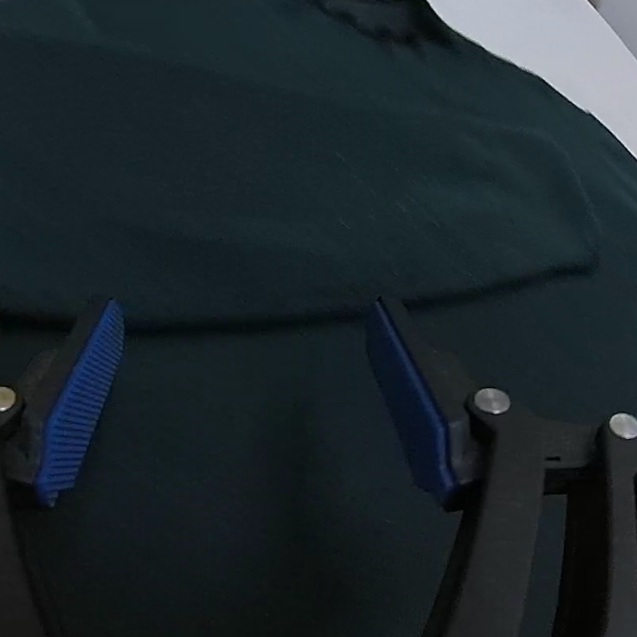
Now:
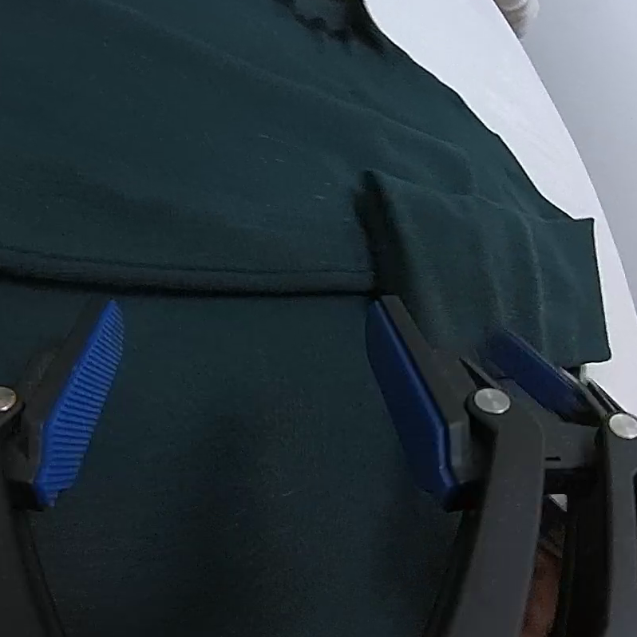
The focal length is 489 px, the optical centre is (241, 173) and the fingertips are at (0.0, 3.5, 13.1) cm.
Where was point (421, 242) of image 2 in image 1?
[510, 238]
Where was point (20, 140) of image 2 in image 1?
[81, 197]
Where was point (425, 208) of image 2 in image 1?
[512, 202]
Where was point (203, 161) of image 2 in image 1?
[273, 192]
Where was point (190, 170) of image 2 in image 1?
[258, 203]
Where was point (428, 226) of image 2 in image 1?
[517, 220]
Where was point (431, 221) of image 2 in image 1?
[520, 214]
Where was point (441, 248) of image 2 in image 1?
[536, 242]
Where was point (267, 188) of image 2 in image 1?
[342, 209]
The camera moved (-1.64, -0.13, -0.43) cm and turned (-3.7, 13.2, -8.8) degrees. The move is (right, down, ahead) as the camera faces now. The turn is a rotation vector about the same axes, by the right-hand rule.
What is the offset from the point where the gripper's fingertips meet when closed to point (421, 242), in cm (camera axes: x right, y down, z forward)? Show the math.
Same point in image 1: (510, 238)
Lens distortion: too large to triangulate
Depth by eye ≈ 21.2 cm
Right of the camera ≈ 8.3 cm
Down from the camera ≈ 3.1 cm
Offset = (right, down, depth) - fingertips = (8.3, 3.1, 21.2) - (0.0, 3.5, 13.1) = (8.3, -0.4, 8.1) cm
Between the fingers? no
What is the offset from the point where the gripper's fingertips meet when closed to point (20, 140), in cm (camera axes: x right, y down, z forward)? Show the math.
Same point in image 1: (81, 197)
Lens distortion: too large to triangulate
Depth by eye ≈ 15.0 cm
Right of the camera ≈ -7.3 cm
Down from the camera ≈ -1.1 cm
Offset = (right, down, depth) - fingertips = (-7.3, -1.1, 15.0) - (0.0, 3.5, 13.1) = (-7.3, -4.6, 1.9) cm
Between the fingers? no
